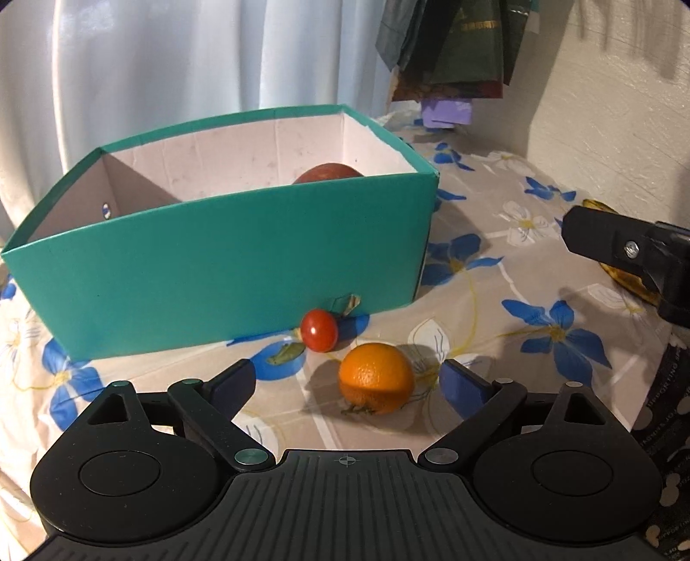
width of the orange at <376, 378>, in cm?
About 4.1 centimeters, judging by the image.

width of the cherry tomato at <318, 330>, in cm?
About 2.6 centimeters, judging by the image.

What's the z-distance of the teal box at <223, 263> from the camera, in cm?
It's about 16.8 centimeters away.

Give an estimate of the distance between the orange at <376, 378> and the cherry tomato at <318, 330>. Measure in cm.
That's roughly 5.6 centimeters.

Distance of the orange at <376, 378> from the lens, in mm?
Estimated at 158 millimeters.

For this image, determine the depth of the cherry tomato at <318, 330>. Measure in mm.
Around 200 millimeters.

